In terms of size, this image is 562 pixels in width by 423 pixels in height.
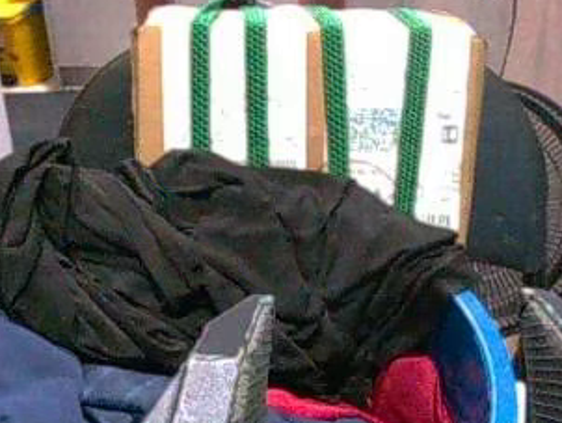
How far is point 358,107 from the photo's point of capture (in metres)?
0.539

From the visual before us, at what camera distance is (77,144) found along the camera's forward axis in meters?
0.623

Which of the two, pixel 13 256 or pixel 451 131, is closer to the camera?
pixel 13 256

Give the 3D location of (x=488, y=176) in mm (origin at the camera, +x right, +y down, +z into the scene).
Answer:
(174, -29, 628)

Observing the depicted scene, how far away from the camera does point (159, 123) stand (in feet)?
1.773

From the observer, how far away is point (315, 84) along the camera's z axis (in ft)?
1.765

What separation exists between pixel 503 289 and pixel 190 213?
298 millimetres

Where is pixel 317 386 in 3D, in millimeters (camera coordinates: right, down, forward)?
(22, 105, 454)

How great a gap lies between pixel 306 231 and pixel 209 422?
0.408 meters

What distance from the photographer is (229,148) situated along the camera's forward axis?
0.540 m

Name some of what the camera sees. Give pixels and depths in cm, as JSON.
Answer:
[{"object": "black garment", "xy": [203, 263], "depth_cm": 45.3}]

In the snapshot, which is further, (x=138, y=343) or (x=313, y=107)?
(x=313, y=107)

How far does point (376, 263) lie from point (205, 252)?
0.104 meters

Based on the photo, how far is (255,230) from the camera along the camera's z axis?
0.481m

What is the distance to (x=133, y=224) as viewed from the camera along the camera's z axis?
1.445ft

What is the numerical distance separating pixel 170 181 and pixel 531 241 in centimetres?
32.0

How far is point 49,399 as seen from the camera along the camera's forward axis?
0.342 metres
